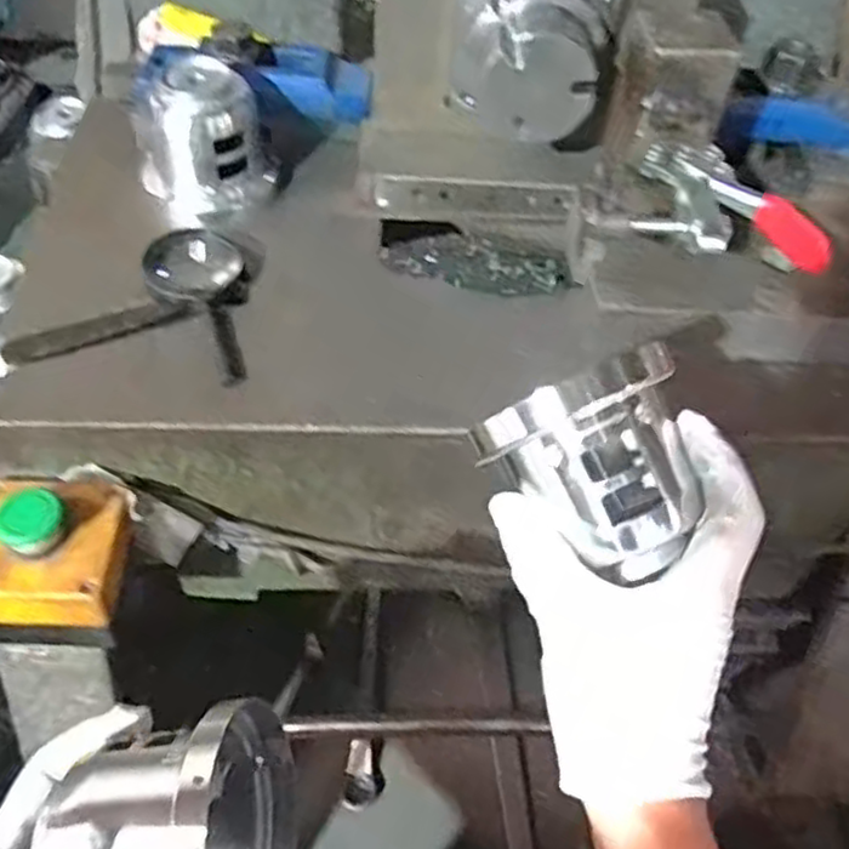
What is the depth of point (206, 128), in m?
0.53
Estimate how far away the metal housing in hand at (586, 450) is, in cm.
35.0
